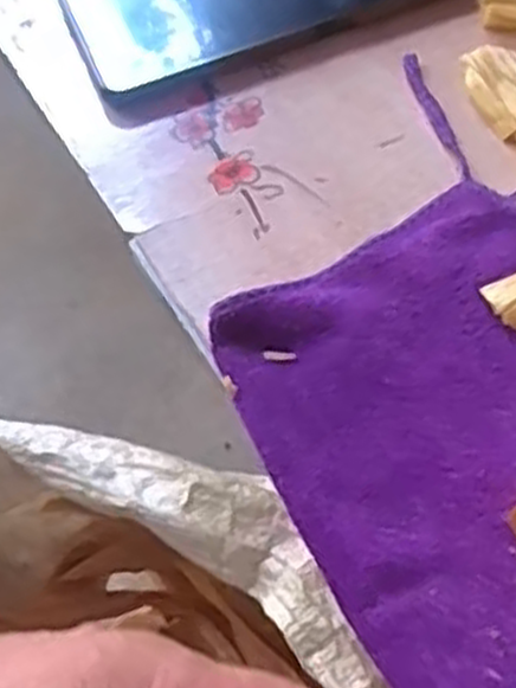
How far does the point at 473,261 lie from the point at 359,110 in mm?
80

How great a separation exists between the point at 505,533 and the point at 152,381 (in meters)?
0.59

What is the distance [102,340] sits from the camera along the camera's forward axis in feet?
2.85

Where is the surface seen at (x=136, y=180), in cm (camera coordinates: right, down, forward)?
(-4.4, -5.9, 33.8)

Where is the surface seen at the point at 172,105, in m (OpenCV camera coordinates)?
(-0.033, -0.090, 0.352)

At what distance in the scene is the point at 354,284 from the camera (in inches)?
11.85

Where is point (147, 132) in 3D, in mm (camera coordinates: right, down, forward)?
(-42, -80, 350)

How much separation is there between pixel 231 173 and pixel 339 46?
74mm

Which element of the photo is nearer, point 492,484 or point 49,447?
point 492,484

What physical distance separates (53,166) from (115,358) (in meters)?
0.27

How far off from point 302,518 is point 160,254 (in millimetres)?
106

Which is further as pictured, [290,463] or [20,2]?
[20,2]

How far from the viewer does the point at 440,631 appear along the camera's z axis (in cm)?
25.1

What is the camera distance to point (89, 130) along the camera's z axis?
1.158 feet

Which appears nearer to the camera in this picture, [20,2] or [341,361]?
[341,361]

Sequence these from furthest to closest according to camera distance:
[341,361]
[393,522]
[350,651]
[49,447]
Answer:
[49,447], [350,651], [341,361], [393,522]

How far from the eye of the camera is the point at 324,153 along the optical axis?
333 mm

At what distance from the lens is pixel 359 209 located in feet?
1.05

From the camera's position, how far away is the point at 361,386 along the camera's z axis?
28.6cm

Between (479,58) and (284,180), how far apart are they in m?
0.09

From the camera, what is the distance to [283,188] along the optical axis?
12.93 inches

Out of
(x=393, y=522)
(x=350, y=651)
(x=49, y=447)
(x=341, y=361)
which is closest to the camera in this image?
(x=393, y=522)

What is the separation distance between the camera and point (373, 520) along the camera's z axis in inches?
10.40
